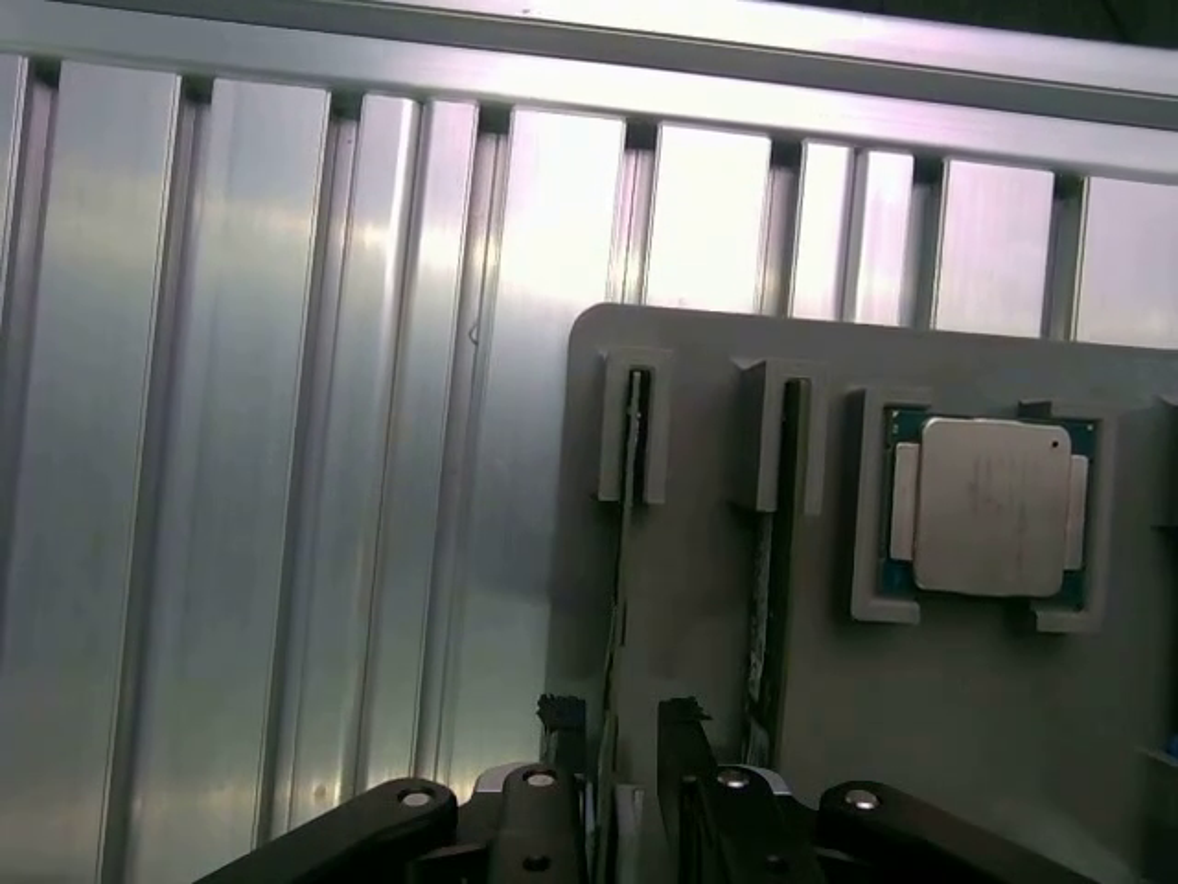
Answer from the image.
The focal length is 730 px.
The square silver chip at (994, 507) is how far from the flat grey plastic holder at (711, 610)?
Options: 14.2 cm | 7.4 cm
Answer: 7.4 cm
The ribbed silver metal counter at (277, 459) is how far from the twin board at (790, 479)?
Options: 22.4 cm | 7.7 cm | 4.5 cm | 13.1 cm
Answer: 13.1 cm
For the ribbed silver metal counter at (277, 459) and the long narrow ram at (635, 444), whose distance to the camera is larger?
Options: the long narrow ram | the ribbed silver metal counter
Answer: the ribbed silver metal counter
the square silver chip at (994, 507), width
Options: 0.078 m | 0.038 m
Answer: 0.038 m
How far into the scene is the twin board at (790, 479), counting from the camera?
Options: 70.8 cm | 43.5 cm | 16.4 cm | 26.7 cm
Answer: 16.4 cm
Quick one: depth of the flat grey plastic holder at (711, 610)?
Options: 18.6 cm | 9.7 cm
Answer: 18.6 cm
